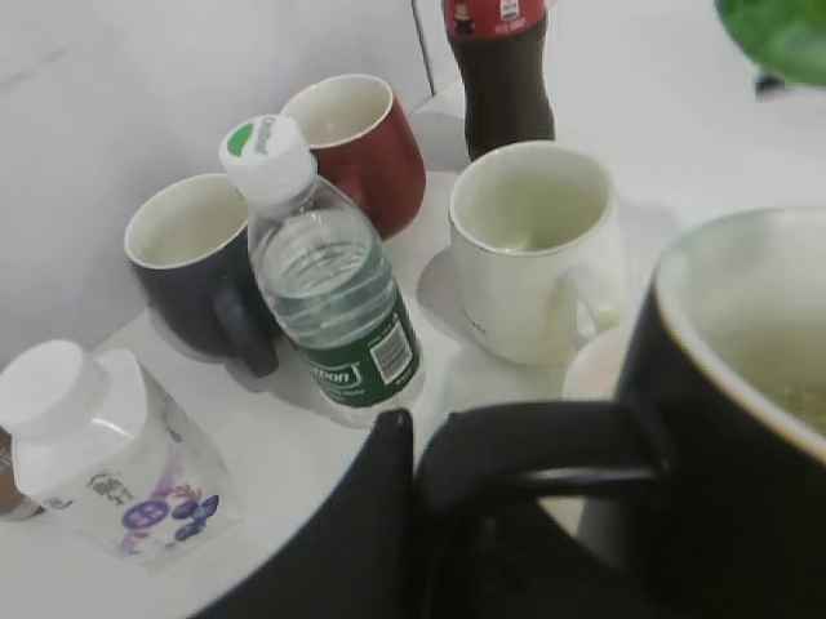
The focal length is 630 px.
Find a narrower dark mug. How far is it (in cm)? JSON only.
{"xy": [195, 265], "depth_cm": 33.5}
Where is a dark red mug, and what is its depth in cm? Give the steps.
Location: (363, 147)
Opposite edges: (325, 80), (411, 221)
Size in the image = sqrt((411 - 325)^2 + (221 - 80)^2) = 165 px
Physical size: about 11.3 cm
Depth = focal length * physical size / size in the image = 630 * 11.3 / 165 = 43.1 cm
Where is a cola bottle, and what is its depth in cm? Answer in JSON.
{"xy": [503, 71], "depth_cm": 38.6}
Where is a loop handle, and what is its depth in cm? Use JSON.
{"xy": [542, 445], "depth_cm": 8.0}
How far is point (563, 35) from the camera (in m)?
0.559
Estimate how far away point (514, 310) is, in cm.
31.6
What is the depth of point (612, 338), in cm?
25.7
